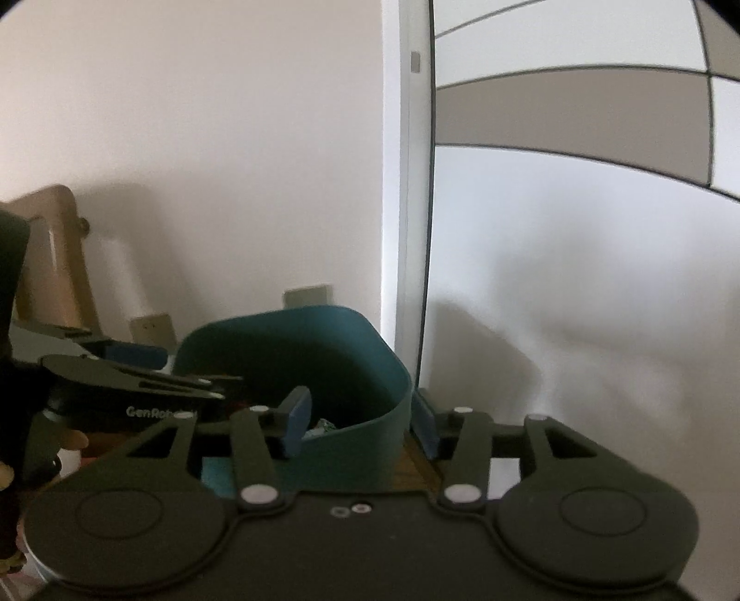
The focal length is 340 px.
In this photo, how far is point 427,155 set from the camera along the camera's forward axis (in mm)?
458

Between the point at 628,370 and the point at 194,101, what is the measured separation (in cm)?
58.7

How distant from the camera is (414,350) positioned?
0.585 metres

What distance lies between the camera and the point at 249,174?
435 millimetres

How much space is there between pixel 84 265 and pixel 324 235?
0.386 m

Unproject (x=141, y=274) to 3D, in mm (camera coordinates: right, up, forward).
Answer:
(-354, 62, 430)

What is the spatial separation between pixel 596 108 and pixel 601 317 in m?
0.187

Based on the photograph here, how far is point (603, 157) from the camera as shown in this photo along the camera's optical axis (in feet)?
0.730

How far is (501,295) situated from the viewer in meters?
0.385

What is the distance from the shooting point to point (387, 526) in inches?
1.96

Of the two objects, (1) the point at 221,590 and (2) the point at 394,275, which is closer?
(1) the point at 221,590

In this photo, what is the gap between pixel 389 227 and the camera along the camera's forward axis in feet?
1.681

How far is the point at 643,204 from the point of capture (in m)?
0.199

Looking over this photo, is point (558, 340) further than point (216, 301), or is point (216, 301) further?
point (216, 301)

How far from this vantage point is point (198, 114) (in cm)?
36.4

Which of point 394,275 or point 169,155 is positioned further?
point 394,275

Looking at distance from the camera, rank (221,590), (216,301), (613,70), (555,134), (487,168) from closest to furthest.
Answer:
(221,590) → (613,70) → (555,134) → (487,168) → (216,301)

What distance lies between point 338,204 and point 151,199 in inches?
11.16

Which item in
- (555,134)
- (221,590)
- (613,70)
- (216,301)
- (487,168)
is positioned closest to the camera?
(221,590)

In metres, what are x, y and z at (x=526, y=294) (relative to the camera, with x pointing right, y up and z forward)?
(0.163, 0.023, 0.348)

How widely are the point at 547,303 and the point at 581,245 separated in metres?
0.074

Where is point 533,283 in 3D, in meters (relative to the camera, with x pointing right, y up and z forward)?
(0.166, 0.034, 0.334)

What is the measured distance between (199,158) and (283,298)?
25.7 cm
